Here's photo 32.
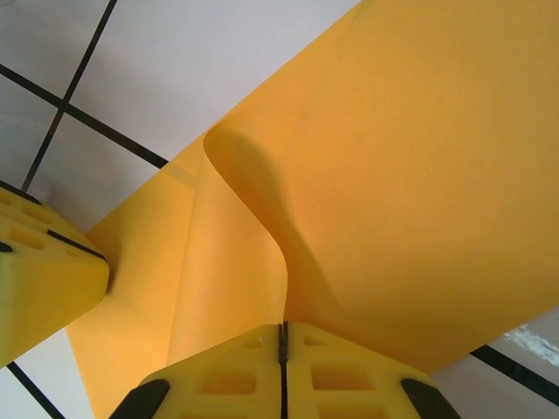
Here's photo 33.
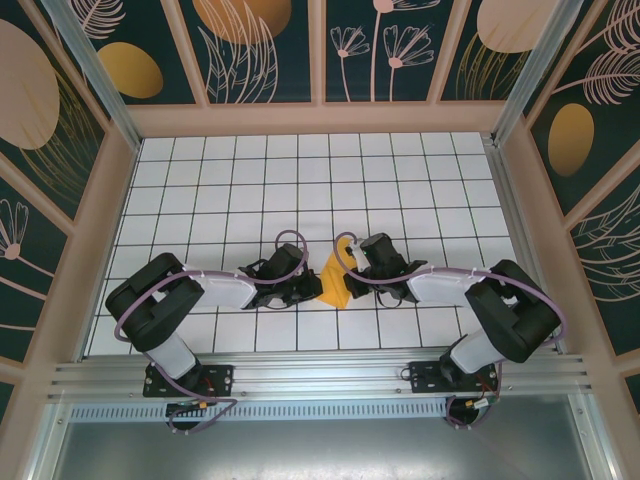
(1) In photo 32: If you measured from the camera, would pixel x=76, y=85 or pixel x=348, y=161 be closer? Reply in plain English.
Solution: Pixel x=348, y=161 is closer.
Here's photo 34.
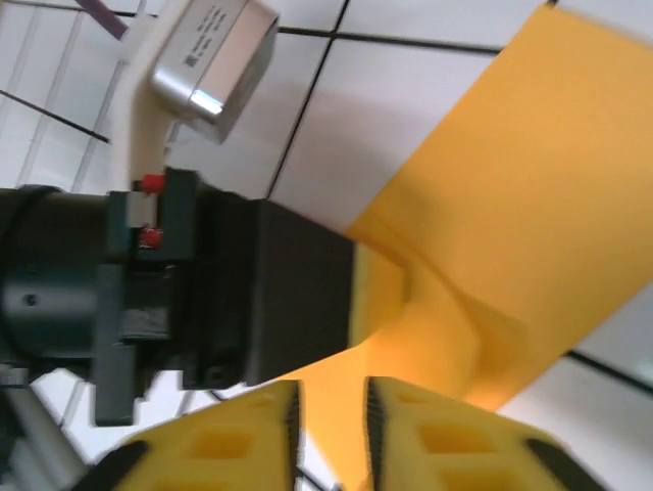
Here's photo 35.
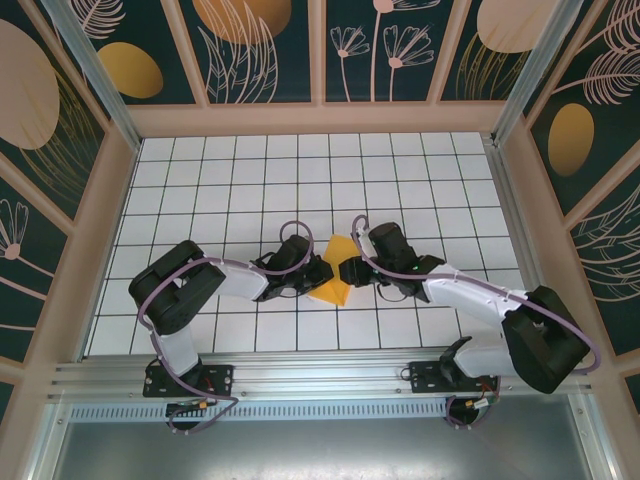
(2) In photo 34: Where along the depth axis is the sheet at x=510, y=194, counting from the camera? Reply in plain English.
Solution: 0.153 metres from the camera.
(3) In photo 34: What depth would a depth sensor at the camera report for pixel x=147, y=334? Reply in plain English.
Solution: Estimated at 0.099 metres.
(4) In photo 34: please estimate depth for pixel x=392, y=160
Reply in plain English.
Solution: Depth: 0.182 metres.
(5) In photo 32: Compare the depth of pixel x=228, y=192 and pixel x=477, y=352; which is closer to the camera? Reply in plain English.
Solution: Should be pixel x=477, y=352.
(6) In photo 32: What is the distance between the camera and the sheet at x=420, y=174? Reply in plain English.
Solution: Around 0.094 metres.
